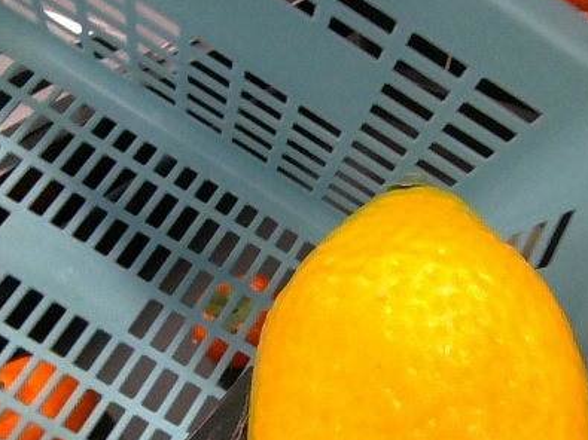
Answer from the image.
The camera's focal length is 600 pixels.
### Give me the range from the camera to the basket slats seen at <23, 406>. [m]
About 0.319 meters.

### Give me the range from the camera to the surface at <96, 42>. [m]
About 0.339 meters.

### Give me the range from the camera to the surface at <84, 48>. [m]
About 0.352 meters.

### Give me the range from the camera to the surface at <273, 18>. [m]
About 0.251 meters.

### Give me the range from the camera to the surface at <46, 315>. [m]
About 0.365 meters.

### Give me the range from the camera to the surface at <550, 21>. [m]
About 0.190 meters.

